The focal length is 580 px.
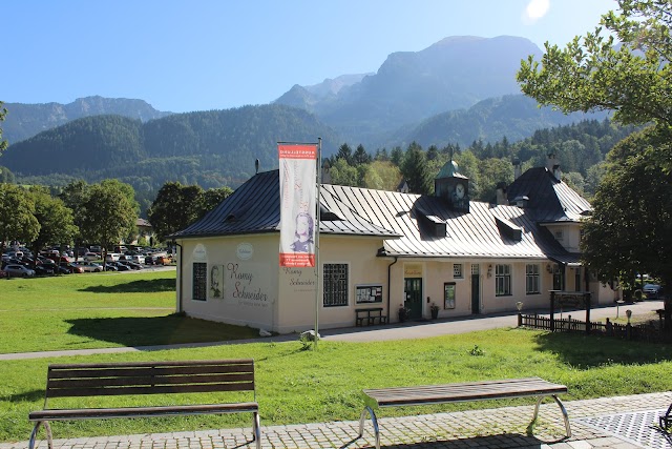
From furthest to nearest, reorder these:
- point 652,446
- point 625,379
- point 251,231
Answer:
point 251,231
point 625,379
point 652,446

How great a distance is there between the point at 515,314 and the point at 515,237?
5.98m

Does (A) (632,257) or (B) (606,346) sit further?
(A) (632,257)

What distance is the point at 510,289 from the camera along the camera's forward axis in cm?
3170

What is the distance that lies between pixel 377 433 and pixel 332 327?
53.8 feet

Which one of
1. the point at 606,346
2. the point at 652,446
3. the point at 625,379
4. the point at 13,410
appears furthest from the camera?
the point at 606,346

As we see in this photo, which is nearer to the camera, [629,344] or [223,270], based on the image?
[629,344]

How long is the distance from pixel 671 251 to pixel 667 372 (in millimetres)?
12562

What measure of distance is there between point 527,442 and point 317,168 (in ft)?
39.0

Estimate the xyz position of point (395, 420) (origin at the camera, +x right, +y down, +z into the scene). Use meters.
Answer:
(0.83, 2.72, 8.01)

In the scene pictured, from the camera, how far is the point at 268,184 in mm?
26391

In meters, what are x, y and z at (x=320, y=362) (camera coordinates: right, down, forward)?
(-0.36, 3.27, 13.70)

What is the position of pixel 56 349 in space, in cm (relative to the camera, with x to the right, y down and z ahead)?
(-798, 356, 1641)

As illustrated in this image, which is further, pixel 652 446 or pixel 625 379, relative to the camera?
pixel 625 379

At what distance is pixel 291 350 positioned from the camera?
1593 cm

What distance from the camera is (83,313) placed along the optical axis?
25906mm

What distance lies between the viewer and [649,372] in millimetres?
11047

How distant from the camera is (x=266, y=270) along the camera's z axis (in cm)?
2181

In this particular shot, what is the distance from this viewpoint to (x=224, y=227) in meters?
24.2

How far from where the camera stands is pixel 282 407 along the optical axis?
834 cm

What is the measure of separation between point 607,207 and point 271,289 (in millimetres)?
13936

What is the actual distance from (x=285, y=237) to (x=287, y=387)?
7.07 m

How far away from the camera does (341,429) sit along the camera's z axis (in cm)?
758
